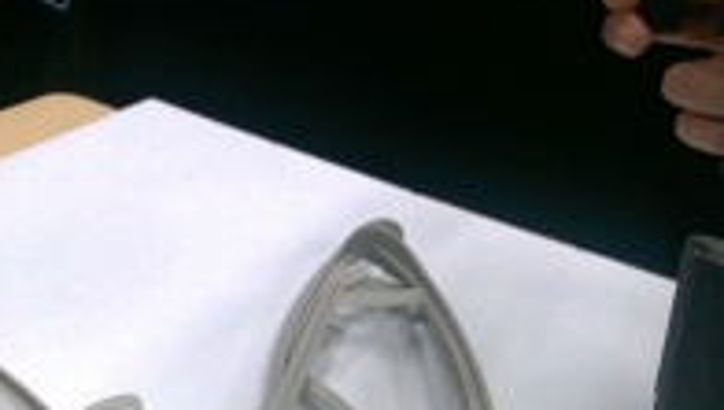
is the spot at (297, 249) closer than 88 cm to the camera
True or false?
True.
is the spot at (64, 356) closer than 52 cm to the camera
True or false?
True.
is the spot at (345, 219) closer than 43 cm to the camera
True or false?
False.
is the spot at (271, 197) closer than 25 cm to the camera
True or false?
False.
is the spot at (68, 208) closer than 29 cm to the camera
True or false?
False.
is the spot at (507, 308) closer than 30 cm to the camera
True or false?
False.
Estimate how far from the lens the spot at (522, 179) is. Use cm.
About 117.3 cm.
